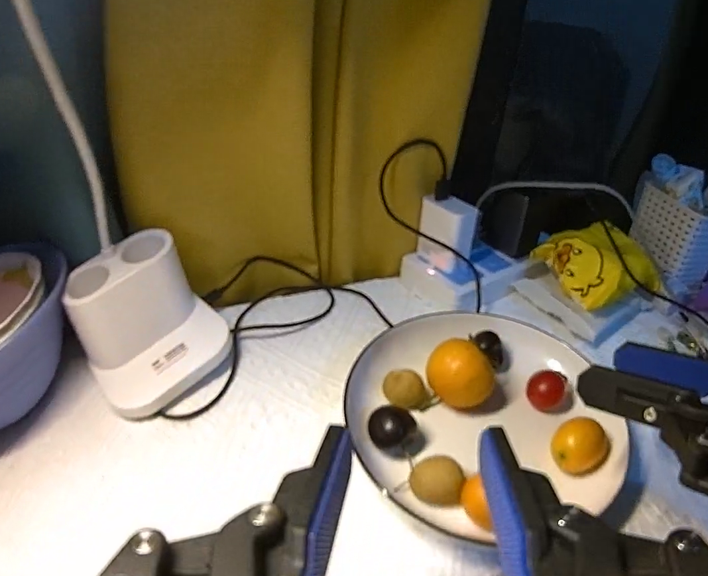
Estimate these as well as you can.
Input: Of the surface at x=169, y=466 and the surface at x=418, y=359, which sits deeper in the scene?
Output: surface at x=418, y=359
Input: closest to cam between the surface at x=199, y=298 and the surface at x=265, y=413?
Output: surface at x=265, y=413
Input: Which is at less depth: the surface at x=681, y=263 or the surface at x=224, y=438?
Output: surface at x=224, y=438
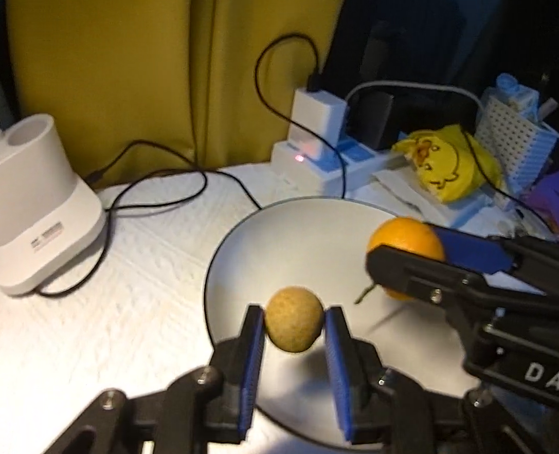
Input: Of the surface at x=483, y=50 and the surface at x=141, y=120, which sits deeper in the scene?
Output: surface at x=483, y=50
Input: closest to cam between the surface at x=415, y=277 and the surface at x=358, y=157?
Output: surface at x=415, y=277
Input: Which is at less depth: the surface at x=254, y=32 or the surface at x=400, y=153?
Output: surface at x=254, y=32
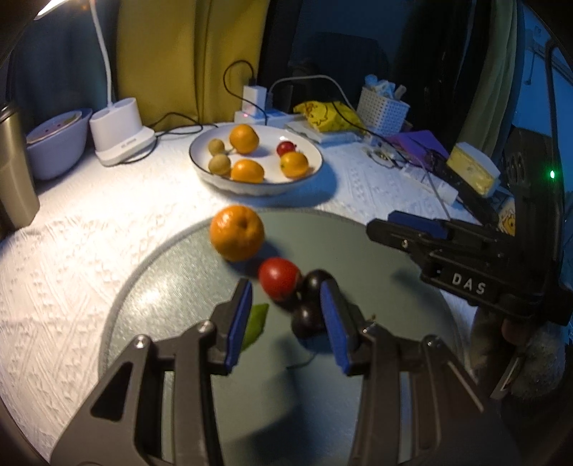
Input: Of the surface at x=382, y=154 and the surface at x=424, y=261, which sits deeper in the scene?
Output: surface at x=382, y=154
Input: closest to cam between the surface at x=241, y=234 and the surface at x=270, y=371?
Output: surface at x=270, y=371
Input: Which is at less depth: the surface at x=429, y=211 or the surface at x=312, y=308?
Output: surface at x=312, y=308
